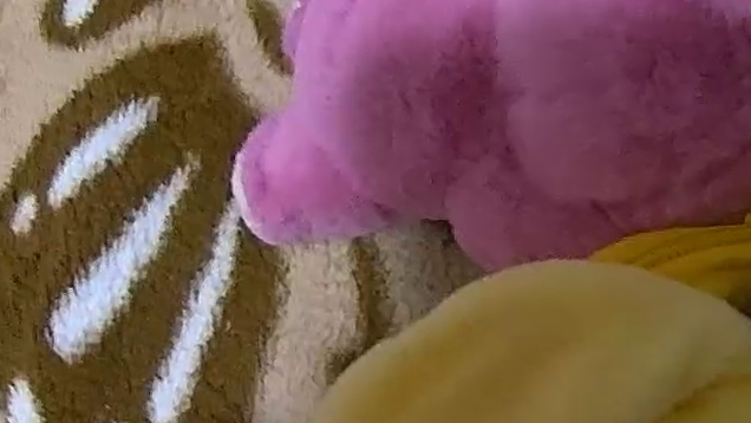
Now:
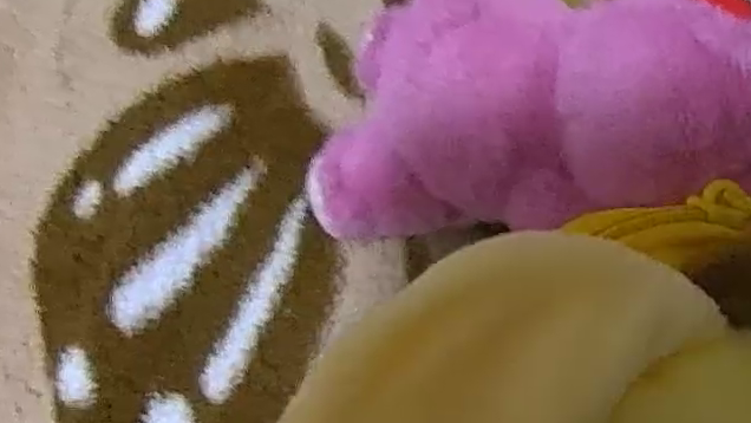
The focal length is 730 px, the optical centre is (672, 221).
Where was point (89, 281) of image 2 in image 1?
[28, 305]
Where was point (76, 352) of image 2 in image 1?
[22, 384]
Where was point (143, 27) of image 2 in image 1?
[70, 18]
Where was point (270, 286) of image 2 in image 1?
[211, 299]
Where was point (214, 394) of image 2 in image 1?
[162, 422]
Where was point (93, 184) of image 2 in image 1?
[29, 197]
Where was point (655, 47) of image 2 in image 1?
out of view
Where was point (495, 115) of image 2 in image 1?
[419, 93]
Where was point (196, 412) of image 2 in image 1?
out of view
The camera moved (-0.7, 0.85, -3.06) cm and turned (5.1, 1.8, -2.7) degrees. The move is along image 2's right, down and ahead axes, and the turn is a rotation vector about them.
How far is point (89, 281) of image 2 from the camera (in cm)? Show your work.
Match in image 1: (28, 305)
Lens distortion: too large to triangulate
Depth ≈ 15.7 cm
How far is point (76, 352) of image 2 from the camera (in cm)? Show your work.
Match in image 1: (22, 384)
Lens distortion: too large to triangulate
Depth ≈ 15.0 cm
